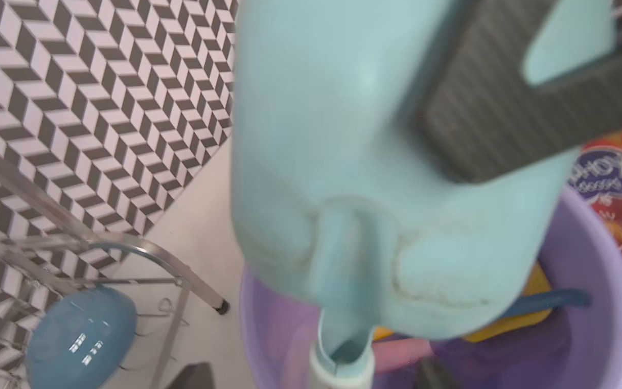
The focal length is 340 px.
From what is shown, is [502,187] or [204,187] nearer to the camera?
[502,187]

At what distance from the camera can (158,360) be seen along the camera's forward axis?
395mm

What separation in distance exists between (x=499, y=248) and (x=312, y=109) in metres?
0.044

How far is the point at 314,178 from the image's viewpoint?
0.062 meters

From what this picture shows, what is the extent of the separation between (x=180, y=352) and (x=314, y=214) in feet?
1.307

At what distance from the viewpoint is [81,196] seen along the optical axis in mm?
462

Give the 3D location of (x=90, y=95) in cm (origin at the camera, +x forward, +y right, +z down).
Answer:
(43.9, -30.1, -12.6)

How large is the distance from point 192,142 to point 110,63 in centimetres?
18.4

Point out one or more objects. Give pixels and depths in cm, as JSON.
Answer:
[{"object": "pale-blue trowel", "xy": [379, 88], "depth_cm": 5.5}]

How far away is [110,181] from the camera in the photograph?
0.491 m

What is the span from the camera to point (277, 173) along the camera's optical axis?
0.064 m

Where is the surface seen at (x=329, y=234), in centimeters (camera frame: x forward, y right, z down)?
(6.7, 0.3, 0.7)

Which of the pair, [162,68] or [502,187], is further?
[162,68]

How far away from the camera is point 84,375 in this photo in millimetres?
350

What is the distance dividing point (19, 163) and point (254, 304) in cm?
37.5

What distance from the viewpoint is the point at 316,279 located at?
0.072m

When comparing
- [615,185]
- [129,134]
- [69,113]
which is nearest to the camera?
[615,185]

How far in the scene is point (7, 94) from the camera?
36.5cm
